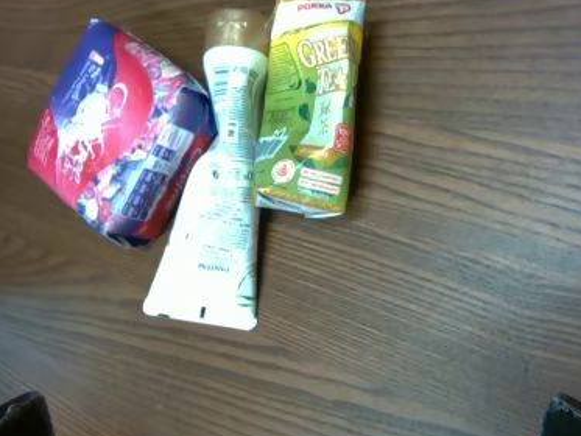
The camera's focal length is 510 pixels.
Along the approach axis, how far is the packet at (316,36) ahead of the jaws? 245 millimetres
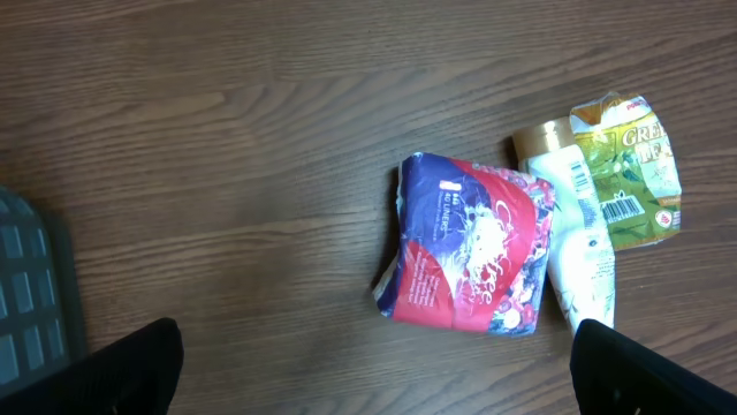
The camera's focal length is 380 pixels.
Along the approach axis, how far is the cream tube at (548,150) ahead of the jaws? 236 millimetres
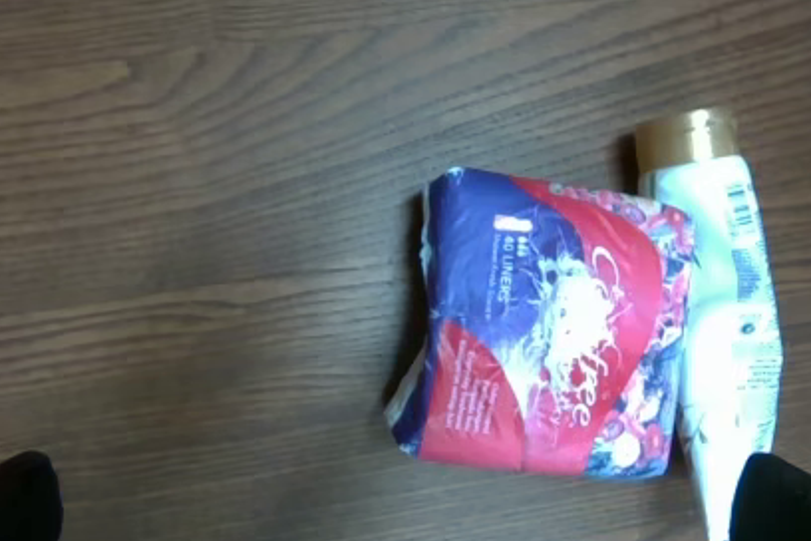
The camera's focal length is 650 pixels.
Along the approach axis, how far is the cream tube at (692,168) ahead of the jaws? 230 millimetres
